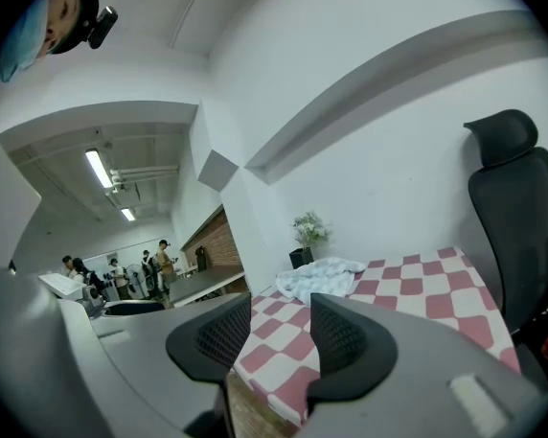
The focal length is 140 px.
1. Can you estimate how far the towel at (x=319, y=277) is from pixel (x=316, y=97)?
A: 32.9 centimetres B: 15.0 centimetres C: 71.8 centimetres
C
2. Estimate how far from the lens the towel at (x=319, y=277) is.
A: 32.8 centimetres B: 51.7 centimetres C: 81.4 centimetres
B
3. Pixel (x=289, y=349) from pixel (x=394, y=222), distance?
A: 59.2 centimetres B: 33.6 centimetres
A
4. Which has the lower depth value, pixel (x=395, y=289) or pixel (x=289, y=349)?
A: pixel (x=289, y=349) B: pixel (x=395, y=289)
A
